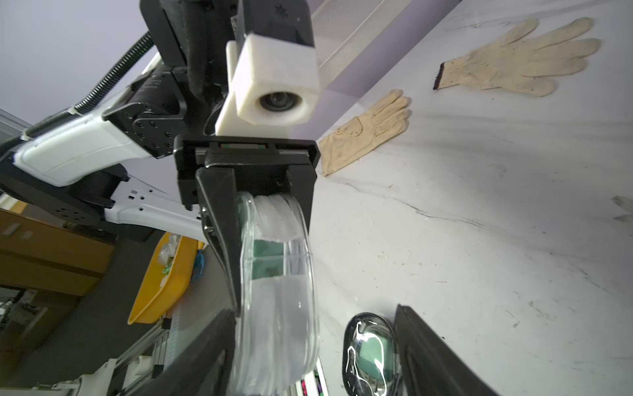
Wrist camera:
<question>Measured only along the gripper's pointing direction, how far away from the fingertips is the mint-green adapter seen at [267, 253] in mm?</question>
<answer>28 millimetres</answer>
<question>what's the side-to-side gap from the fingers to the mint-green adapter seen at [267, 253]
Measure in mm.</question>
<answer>24 millimetres to the left</answer>
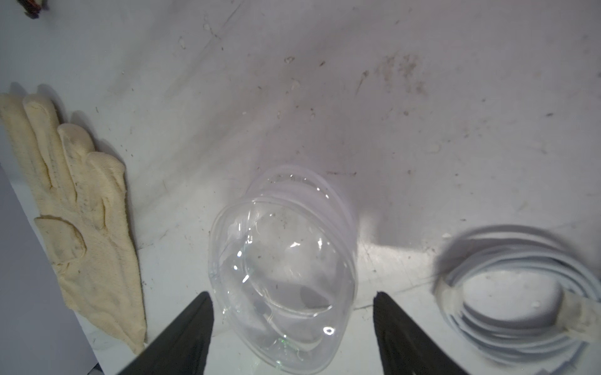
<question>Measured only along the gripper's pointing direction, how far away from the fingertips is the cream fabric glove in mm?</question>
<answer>104 millimetres</answer>
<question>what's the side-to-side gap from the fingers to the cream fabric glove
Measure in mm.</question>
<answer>204 millimetres to the left</answer>
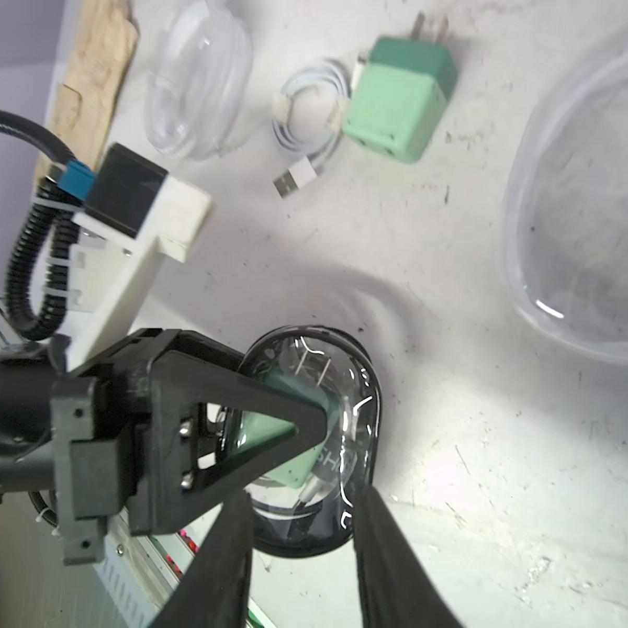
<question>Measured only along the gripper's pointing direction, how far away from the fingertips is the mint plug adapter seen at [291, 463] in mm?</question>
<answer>59 millimetres</answer>
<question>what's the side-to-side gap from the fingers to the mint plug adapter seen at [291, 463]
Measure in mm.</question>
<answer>5 millimetres to the left</answer>
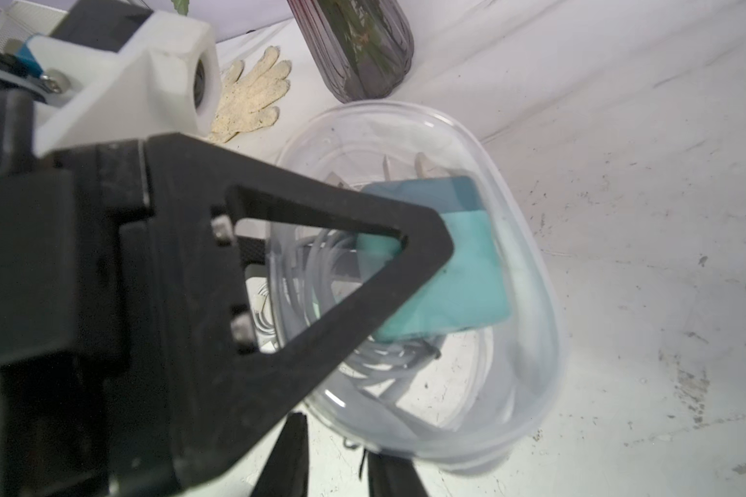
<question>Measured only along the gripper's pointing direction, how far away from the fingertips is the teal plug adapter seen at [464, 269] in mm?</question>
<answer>22 millimetres</answer>
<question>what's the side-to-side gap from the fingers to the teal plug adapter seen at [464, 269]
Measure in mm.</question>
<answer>38 millimetres to the right</answer>
